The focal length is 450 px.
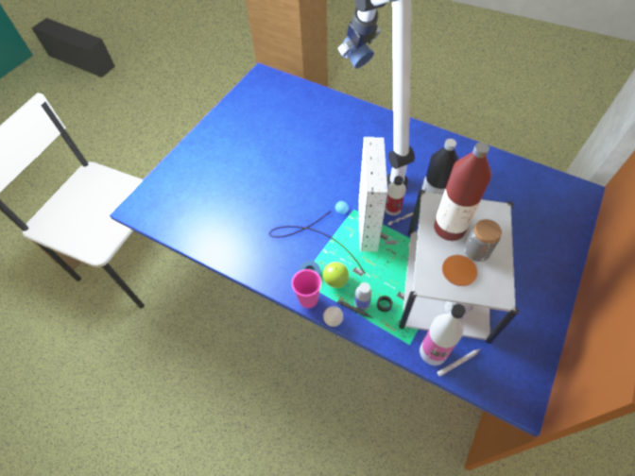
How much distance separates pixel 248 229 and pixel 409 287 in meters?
0.559

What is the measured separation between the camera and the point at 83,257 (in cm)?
181.9

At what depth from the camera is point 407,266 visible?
4.561 ft

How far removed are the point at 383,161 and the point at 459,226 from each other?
0.275 meters

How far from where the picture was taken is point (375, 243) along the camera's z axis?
54.59 inches

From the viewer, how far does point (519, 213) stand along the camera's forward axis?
149.4 cm

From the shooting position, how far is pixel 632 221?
1.145m

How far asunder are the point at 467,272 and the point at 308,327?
112.2 centimetres

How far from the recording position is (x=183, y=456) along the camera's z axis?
1.838 meters

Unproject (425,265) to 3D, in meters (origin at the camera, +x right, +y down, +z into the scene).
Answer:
(0.282, 0.072, 1.150)

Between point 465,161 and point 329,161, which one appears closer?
point 465,161

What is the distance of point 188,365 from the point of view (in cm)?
203.8

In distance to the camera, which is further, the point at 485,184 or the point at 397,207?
the point at 397,207

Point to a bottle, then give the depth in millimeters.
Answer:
[463,194], 1021 millimeters

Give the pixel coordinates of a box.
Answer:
(372, 194)

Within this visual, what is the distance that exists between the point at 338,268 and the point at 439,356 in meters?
0.374

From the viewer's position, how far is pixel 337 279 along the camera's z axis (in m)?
1.312

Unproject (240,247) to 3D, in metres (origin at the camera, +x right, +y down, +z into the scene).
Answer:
(-0.248, 0.032, 1.455)
